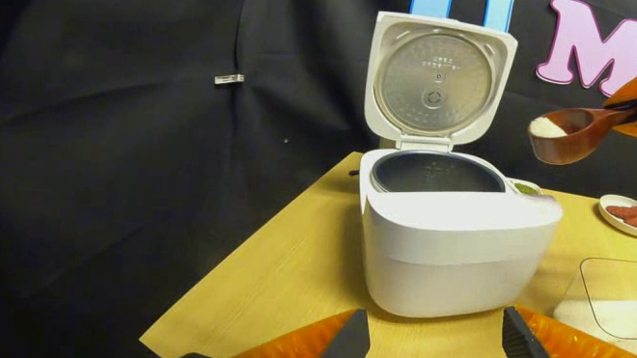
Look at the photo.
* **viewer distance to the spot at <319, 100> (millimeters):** 930
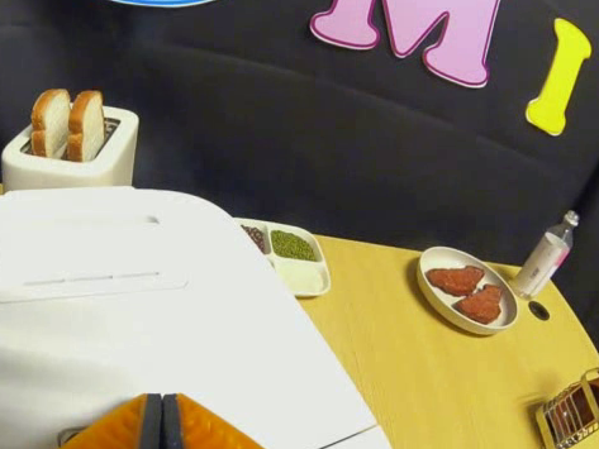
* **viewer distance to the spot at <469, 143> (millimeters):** 710
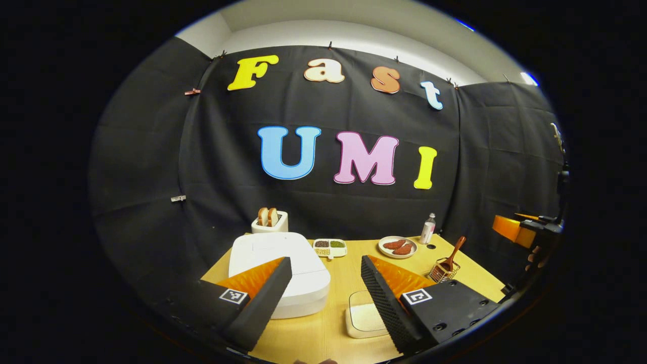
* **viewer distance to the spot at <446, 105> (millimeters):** 757
